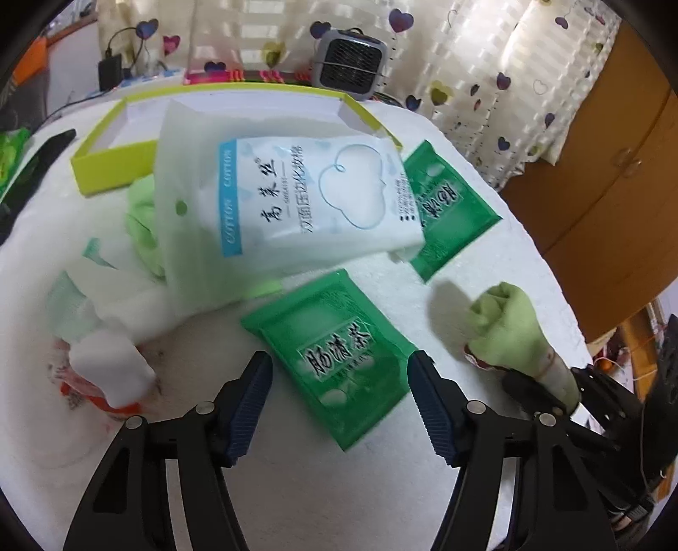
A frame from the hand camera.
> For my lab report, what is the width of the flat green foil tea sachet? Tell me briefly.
About 77 mm across.
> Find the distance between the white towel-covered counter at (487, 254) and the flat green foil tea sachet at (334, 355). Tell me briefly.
Roughly 200 mm in a straight line.
